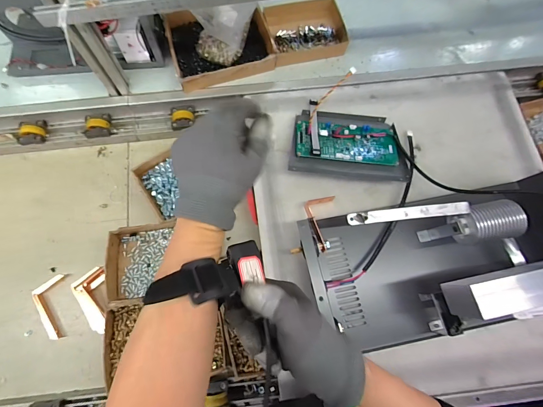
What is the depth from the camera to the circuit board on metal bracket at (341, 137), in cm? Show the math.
Opposite edges: (290, 154), (410, 172)
Actual size across the view ≈ 24.8 cm
Size in pixels = √((410 - 290)² + (172 - 154)²) = 121 px
Focal length ≈ 300 px
Depth = focal length · actual size / size in pixels = 300 · 24.8 / 121 = 61.5 cm
